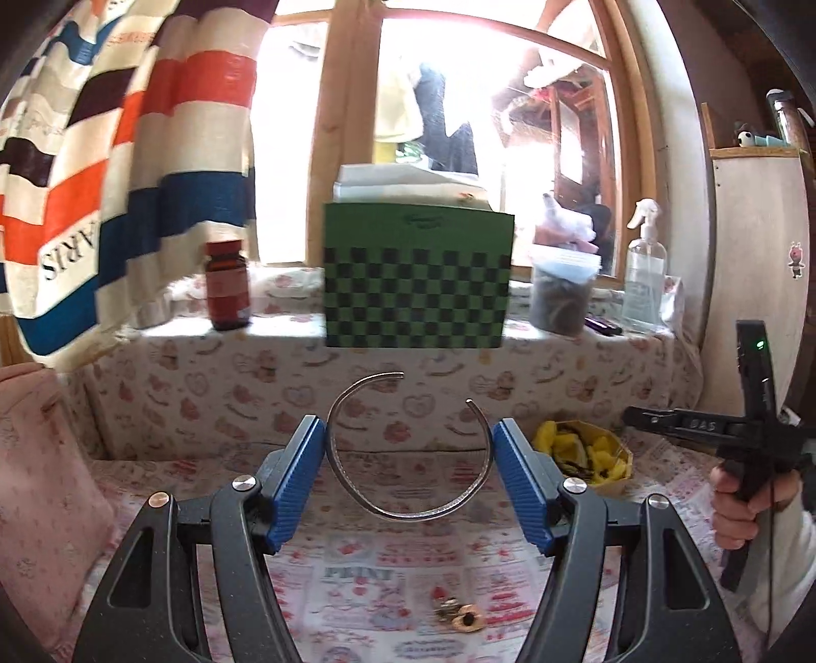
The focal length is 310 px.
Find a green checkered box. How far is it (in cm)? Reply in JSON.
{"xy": [412, 275], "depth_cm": 26.6}
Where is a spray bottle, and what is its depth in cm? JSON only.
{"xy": [644, 281], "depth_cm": 37.2}
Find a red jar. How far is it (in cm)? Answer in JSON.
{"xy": [225, 270], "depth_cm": 29.3}
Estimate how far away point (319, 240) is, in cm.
42.4
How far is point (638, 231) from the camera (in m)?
0.446
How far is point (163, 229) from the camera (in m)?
0.223
